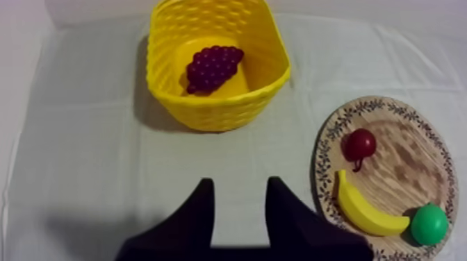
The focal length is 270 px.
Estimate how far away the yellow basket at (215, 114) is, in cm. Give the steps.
True size: about 19.2 cm
Edges: (146, 66), (290, 66)
Apparent size = 290 - 146 = 144 px
Distance from the camera = focal length * true size / apparent size = 270 * 19.2 / 144 = 36.0 cm
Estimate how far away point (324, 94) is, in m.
0.470
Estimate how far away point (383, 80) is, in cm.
50.0
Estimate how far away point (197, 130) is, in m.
0.422
